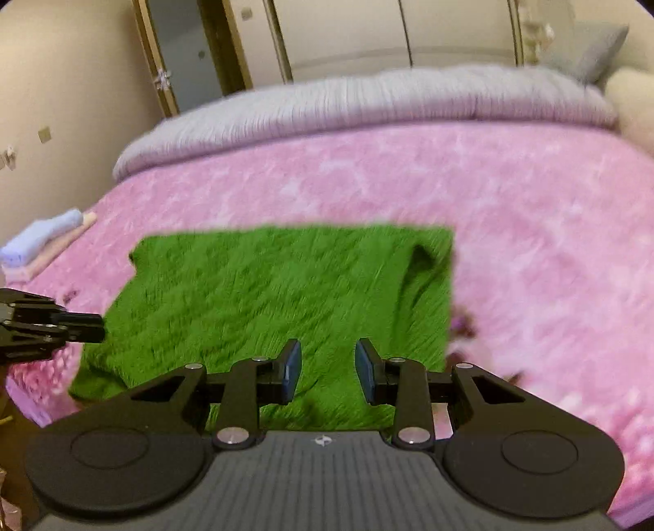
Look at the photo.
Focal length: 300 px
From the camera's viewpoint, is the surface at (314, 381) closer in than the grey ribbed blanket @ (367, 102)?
Yes
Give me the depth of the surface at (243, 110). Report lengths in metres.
0.934 m
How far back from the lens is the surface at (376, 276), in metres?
0.268 m
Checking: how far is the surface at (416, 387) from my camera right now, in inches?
3.1 in
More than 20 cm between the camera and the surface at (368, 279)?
Yes
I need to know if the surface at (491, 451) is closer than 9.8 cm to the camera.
Yes
